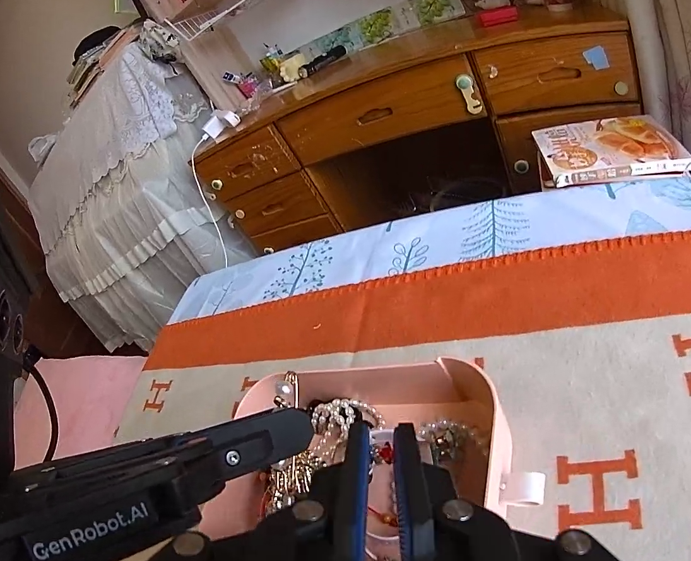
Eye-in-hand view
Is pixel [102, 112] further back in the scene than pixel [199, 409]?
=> yes
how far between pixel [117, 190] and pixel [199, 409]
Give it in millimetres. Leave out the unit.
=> 1168
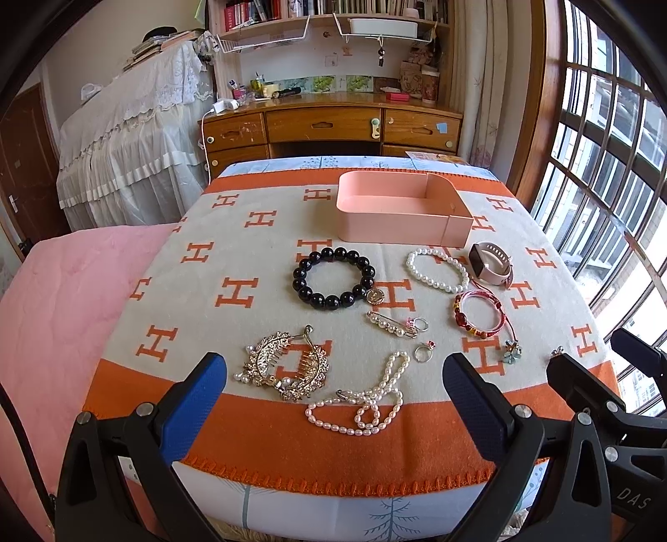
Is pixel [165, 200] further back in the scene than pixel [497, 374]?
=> yes
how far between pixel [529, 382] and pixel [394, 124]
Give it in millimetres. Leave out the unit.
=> 1019
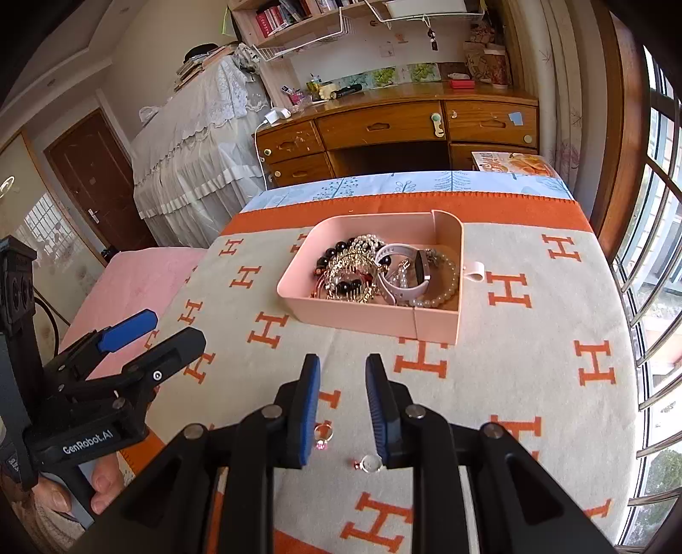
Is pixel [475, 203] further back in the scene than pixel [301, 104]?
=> no
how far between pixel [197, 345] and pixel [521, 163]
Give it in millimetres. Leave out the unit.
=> 803
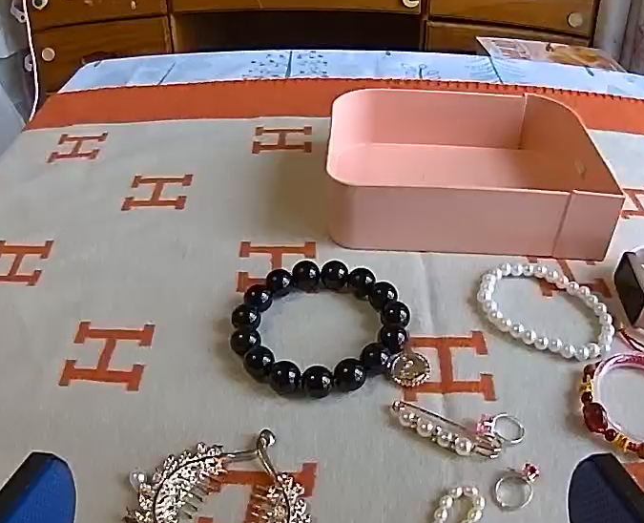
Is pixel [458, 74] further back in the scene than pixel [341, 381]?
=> yes
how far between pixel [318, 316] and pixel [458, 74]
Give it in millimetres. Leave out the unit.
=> 356
